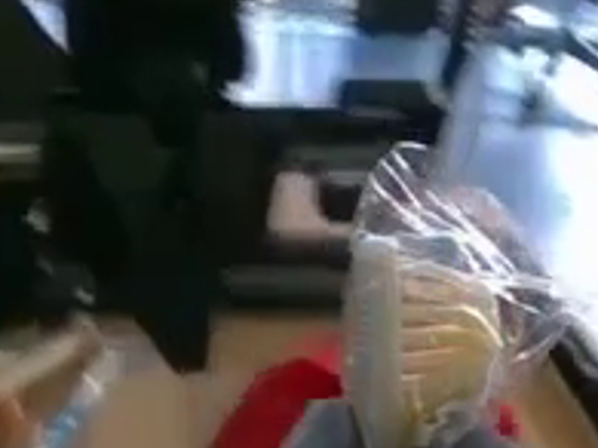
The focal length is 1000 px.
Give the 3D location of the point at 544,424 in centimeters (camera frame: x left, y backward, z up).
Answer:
(-15.0, -60.3, -12.3)

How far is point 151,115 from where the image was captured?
0.304 metres

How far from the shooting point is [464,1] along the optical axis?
277.1 centimetres

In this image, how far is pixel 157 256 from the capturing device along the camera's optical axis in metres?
0.277

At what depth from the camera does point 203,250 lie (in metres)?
0.293

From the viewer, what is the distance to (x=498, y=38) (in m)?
3.714

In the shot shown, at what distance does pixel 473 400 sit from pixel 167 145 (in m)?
0.208

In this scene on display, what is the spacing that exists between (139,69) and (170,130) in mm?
23

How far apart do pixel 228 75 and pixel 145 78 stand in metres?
0.028

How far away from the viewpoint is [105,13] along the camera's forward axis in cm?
30.3

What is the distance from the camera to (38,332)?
59.4 centimetres

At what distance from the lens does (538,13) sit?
3692 millimetres

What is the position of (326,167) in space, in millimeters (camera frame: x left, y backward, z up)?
(-10, -343, 19)

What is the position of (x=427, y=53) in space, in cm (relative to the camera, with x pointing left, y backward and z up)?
(-45.3, -352.4, 59.6)

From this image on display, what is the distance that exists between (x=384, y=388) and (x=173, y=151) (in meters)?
0.206

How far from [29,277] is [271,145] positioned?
1.074 feet

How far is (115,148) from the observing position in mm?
293
